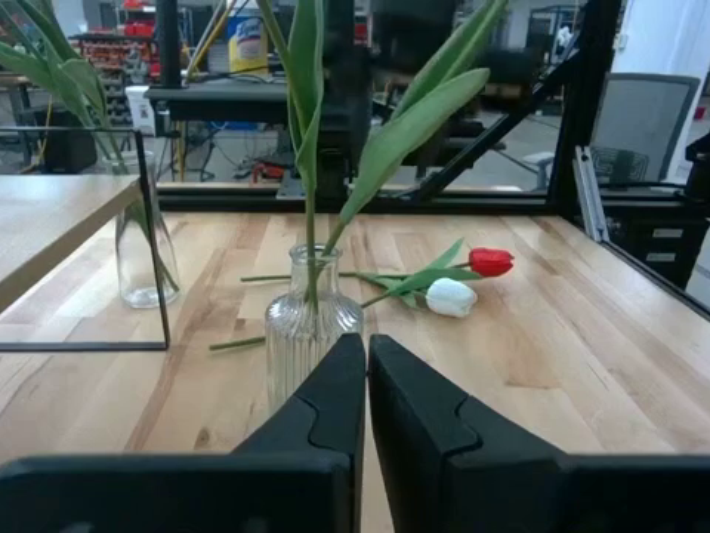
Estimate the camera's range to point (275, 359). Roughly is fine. The camera is 27 cm from point (275, 359).
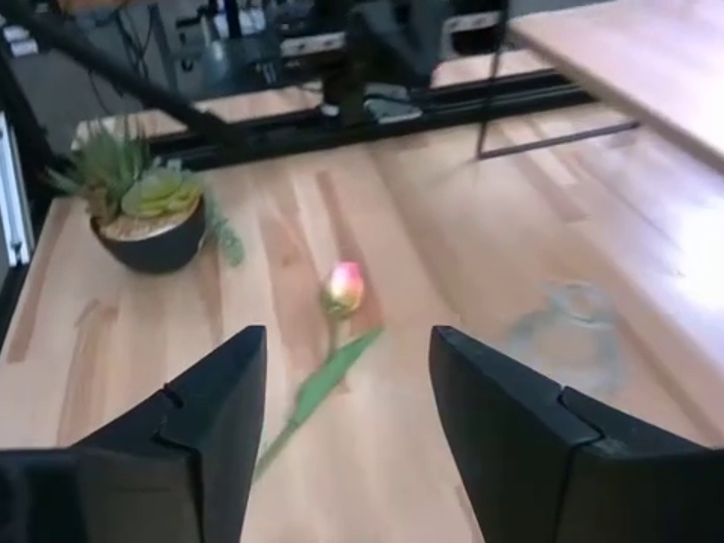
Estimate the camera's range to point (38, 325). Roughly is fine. The camera is 39 cm from point (38, 325).
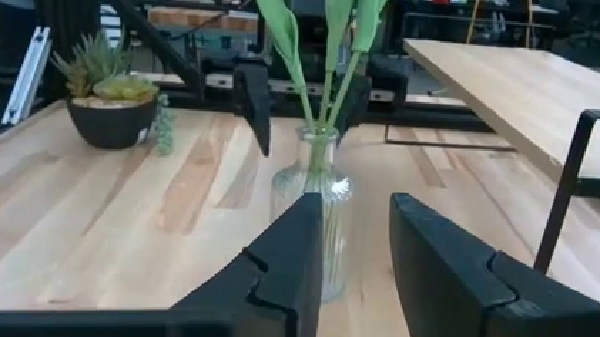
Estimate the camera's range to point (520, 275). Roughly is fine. The camera is 7 cm from point (520, 275).
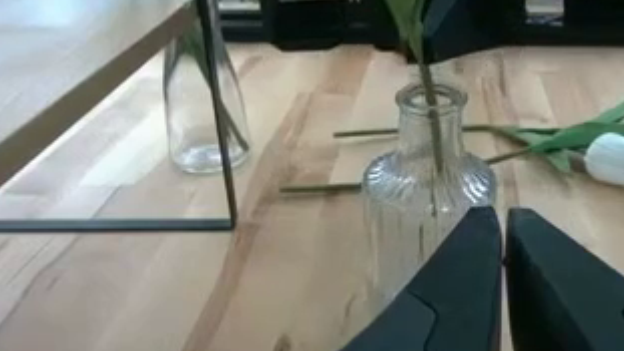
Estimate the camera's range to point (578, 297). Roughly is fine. The camera is 7 cm from point (578, 297).
